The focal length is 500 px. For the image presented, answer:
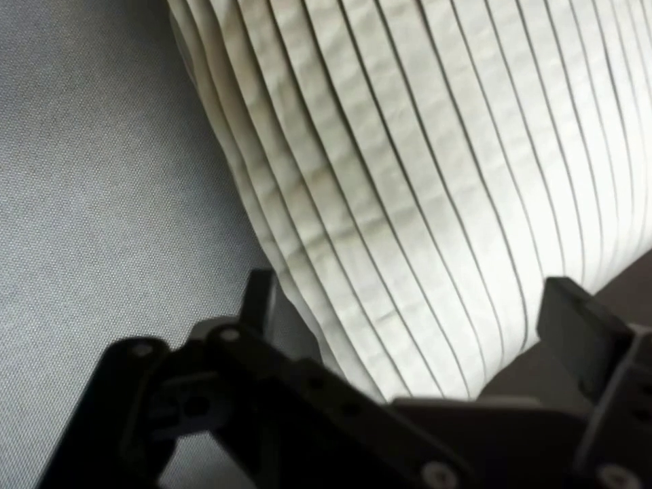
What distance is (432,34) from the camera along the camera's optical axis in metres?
0.199

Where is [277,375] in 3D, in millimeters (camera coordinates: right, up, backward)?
(-9, -24, -93)

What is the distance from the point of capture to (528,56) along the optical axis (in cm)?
21.5

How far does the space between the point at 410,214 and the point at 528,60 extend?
83mm

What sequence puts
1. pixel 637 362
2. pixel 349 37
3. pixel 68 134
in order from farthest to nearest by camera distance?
1. pixel 68 134
2. pixel 349 37
3. pixel 637 362

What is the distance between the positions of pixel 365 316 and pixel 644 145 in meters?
0.158

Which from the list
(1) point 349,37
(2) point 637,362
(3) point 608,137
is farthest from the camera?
(3) point 608,137

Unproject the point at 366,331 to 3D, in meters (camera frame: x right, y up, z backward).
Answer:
(0.017, -0.038, -0.218)

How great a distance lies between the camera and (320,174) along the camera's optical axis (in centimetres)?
21.0

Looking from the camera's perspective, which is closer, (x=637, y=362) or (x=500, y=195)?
(x=637, y=362)

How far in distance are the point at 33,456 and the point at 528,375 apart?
0.318 m

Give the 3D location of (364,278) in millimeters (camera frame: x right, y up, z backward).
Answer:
(16, -15, -214)

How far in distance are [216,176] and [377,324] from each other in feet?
0.472

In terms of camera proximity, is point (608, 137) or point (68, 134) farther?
point (68, 134)

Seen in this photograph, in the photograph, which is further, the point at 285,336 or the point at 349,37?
the point at 285,336

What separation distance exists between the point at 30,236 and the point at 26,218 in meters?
0.010

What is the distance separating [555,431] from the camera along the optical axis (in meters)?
0.091

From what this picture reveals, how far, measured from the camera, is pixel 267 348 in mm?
109

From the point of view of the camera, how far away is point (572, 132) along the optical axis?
22.5cm

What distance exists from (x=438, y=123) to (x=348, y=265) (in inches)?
2.74

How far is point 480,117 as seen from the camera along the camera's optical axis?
0.211 meters

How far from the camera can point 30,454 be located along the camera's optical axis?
27.2 cm

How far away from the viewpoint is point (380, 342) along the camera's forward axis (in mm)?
218
